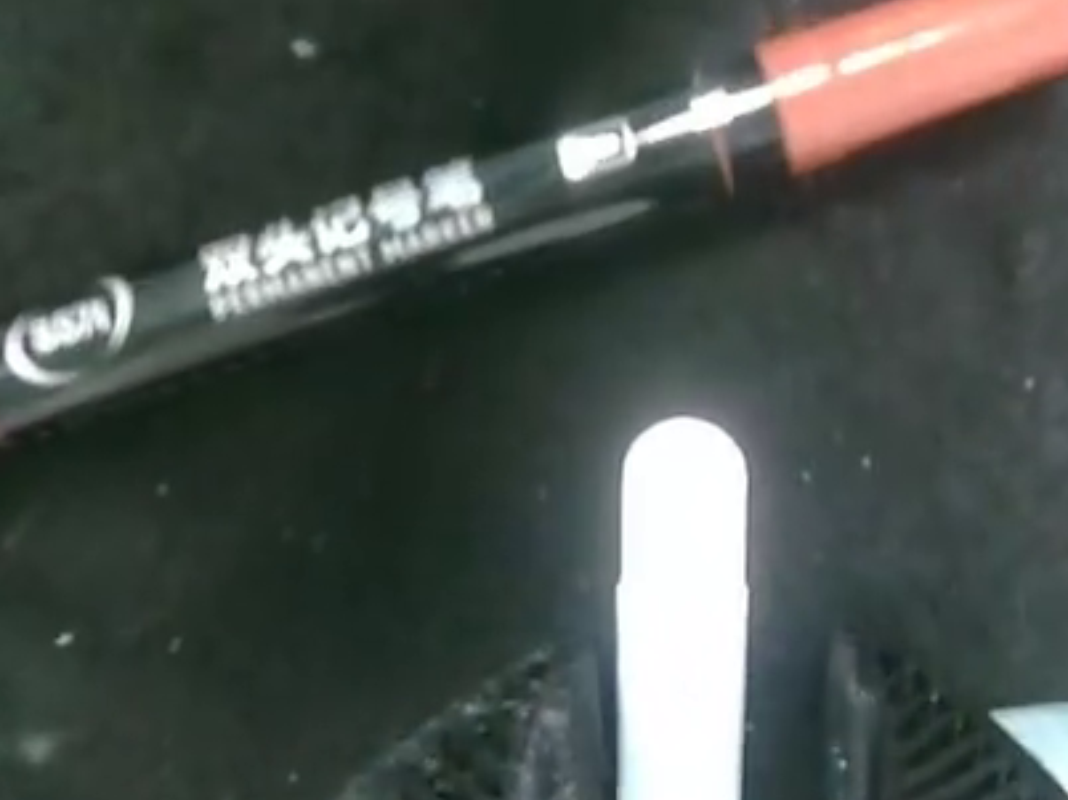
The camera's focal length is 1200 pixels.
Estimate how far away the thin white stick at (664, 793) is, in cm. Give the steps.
Actual span: about 1.2 cm
Edge pixels: (618, 793), (740, 793)
Span in pixels = 740 - 618 = 122 px
Depth = focal length * actual span / span in pixels = 1200 * 1.2 / 122 = 11.8 cm
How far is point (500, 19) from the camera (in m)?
0.104
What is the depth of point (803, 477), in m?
0.117
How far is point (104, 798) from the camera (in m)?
0.125
